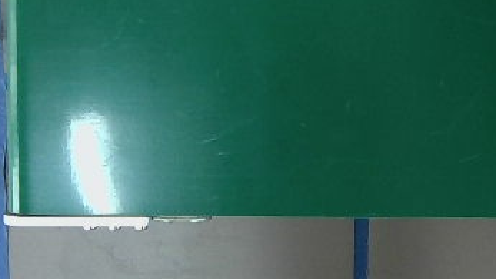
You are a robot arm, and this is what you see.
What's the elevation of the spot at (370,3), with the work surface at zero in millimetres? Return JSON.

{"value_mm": 69}

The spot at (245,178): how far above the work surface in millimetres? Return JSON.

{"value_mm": 71}

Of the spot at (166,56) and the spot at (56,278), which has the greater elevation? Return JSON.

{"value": "spot at (166,56)"}

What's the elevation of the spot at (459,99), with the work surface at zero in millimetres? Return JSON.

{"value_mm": 69}

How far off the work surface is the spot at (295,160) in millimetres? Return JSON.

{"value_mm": 70}

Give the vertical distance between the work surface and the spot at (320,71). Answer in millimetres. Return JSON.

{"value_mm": 69}

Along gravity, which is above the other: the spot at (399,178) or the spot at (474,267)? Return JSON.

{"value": "spot at (399,178)"}

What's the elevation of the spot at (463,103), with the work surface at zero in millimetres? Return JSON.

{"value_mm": 69}

